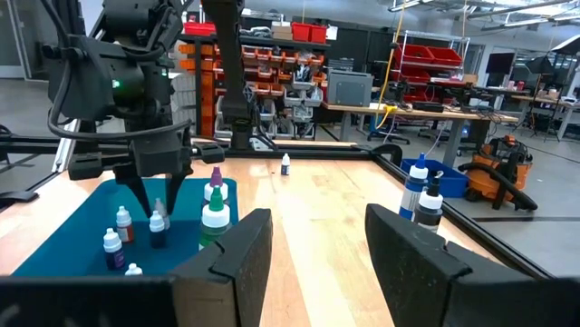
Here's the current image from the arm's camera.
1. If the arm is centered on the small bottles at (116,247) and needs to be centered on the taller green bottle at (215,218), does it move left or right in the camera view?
right
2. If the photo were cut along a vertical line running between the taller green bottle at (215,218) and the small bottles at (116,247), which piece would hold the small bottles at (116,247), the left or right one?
left
